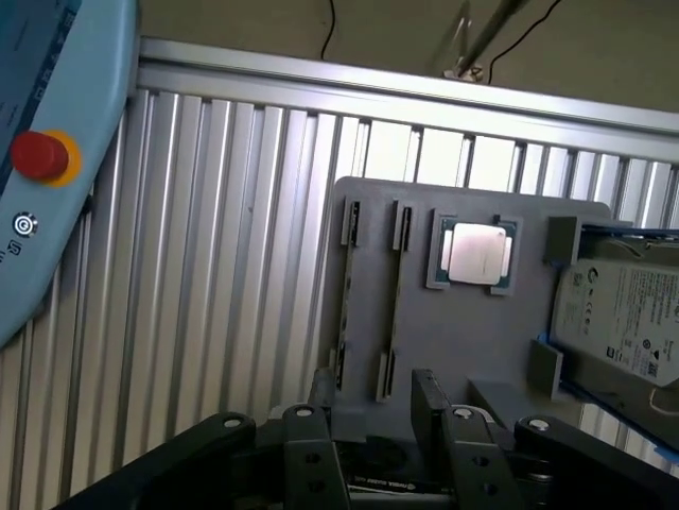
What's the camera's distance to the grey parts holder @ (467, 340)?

0.318 m

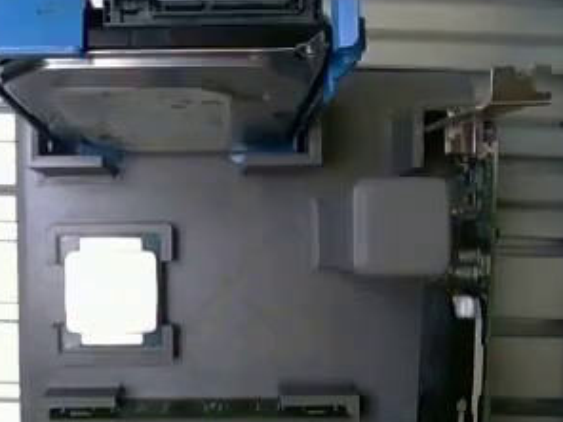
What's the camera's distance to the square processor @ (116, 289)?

0.337 m

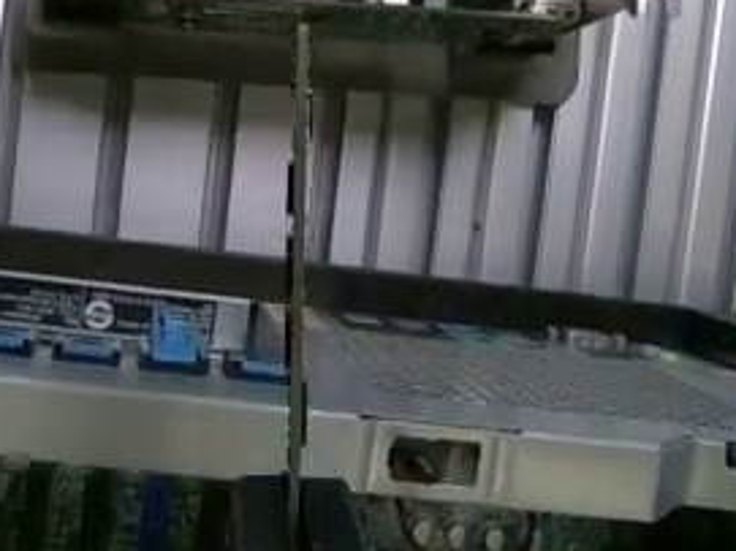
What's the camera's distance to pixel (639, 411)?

0.285 m

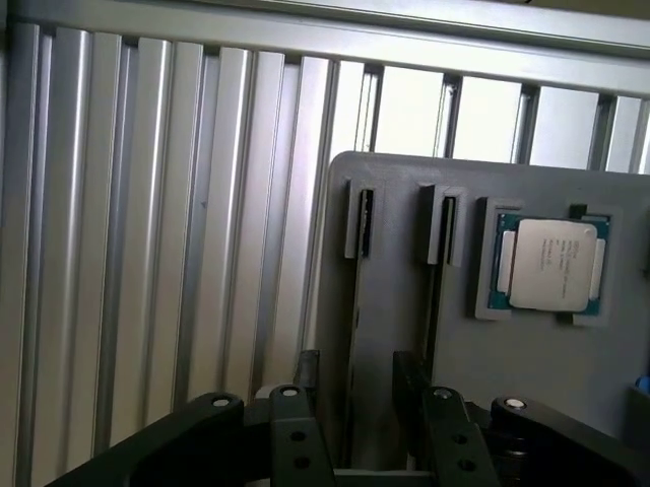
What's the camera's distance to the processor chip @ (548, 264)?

0.185 m

